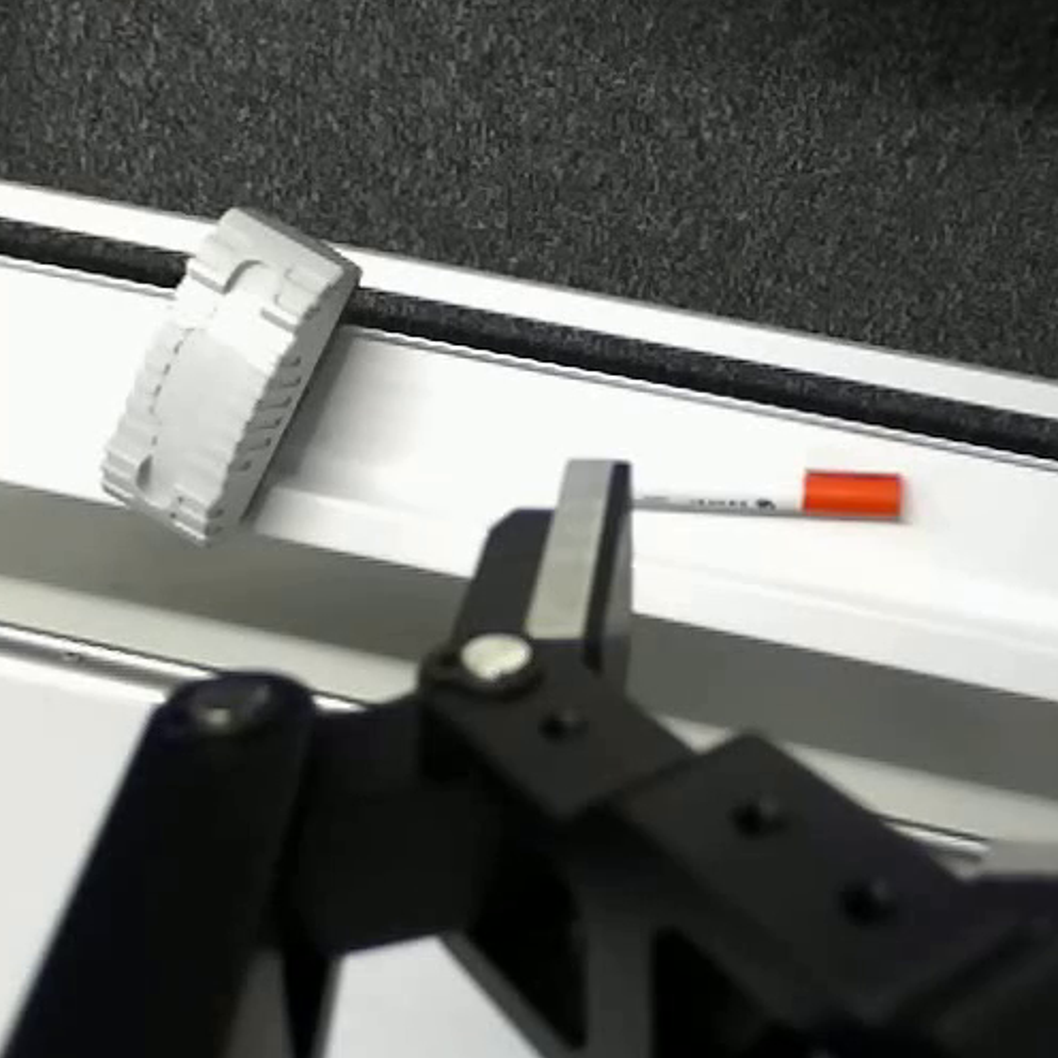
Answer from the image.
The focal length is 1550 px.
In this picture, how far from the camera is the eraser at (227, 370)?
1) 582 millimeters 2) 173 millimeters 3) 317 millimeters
1

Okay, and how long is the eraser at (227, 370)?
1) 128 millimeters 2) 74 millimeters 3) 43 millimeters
1

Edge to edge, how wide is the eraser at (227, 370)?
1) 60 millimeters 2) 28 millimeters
1

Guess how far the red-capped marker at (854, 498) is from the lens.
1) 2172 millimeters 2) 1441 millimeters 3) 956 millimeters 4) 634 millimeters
4

